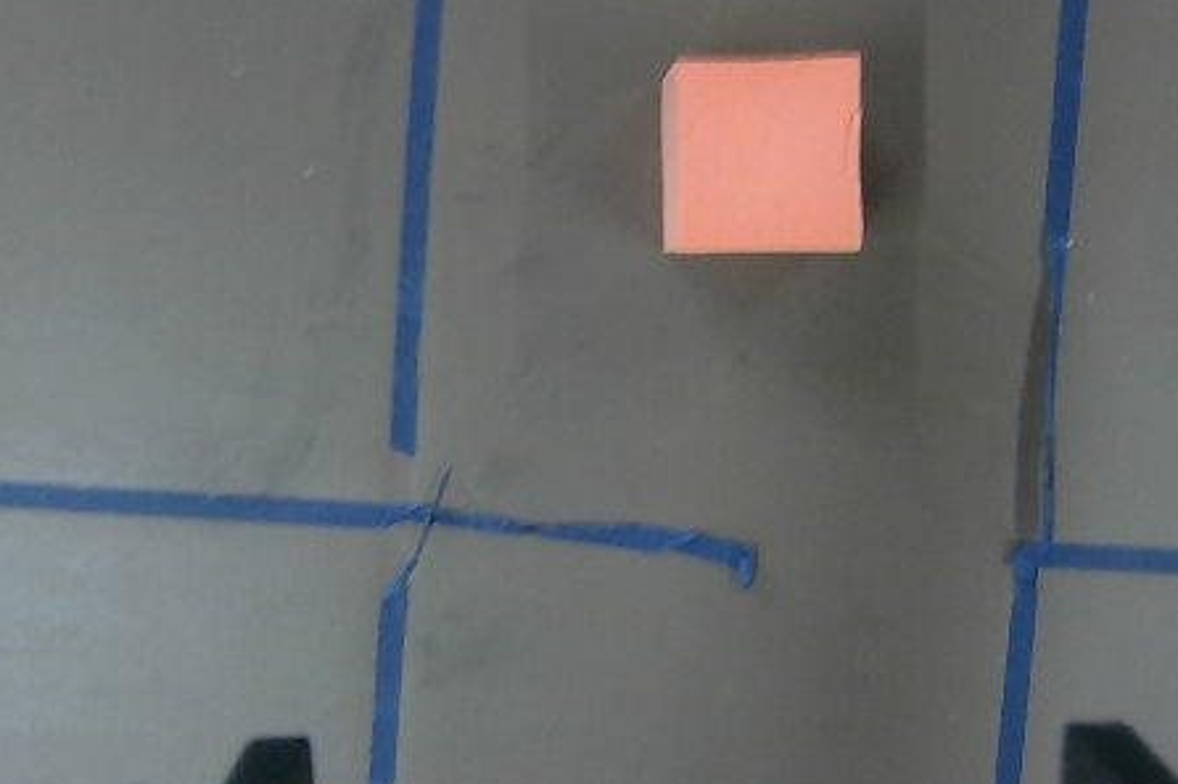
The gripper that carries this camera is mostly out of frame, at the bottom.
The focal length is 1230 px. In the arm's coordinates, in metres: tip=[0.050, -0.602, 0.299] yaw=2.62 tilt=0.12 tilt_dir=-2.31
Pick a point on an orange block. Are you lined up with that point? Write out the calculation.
Orange block: at (762, 135)
Where the gripper would land: (611, 478)
Error right in the picture ≈ 0.049 m
Error up in the picture ≈ 0.117 m
Picture right, in the arm's axes = (cos(yaw), sin(yaw)) = (cos(2.62), sin(2.62)) = (-0.867, 0.498)
Picture up, in the arm's axes = (-sin(yaw), cos(yaw)) = (-0.498, -0.867)
Move = error right × picture right + error up × picture up = 0.049 × (-0.867, 0.498) + 0.117 × (-0.498, -0.867) = (-0.101, -0.077) m
Target = tip + move = (0.050, -0.602) + (-0.101, -0.077) = (-0.051, -0.679) m
Length of the move = √((-0.101)² + (-0.077)²) = 0.127 m
Lined up (within 0.02 m)? 0.127 ≥ 0.02, so no
